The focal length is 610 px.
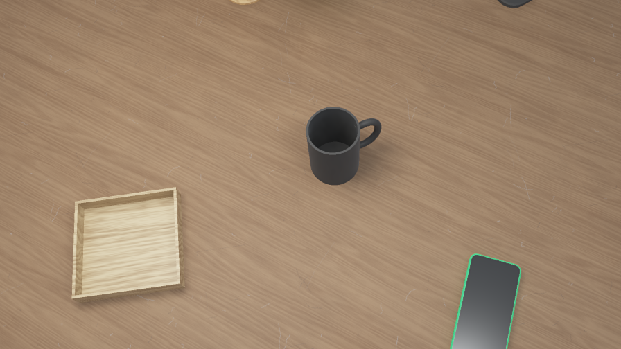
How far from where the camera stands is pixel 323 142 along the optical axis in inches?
35.25

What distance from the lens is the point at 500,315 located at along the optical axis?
0.783 meters

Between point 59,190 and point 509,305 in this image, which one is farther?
point 59,190

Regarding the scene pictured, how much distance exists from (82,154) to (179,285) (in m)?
0.271

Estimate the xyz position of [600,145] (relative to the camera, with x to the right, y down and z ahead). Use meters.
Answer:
(0.420, -0.043, 0.880)

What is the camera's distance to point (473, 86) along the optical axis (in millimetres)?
932

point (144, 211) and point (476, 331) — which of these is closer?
point (476, 331)

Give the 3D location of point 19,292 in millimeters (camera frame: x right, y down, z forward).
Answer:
(-403, 164, 842)

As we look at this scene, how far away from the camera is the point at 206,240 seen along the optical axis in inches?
33.71

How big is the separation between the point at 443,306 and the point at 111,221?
0.477 m

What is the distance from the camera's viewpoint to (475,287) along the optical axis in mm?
799

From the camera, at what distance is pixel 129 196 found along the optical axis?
0.862 meters

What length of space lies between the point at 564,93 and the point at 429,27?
23.3 cm

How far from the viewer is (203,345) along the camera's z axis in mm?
798

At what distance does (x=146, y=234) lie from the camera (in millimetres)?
862

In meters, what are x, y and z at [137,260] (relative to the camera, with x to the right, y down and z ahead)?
(-0.241, 0.119, 0.847)

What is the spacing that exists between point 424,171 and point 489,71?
0.659 ft

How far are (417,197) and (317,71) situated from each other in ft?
0.850

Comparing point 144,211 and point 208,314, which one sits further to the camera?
point 144,211

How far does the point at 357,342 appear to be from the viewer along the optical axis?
2.584 ft

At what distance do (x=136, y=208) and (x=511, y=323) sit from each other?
537mm
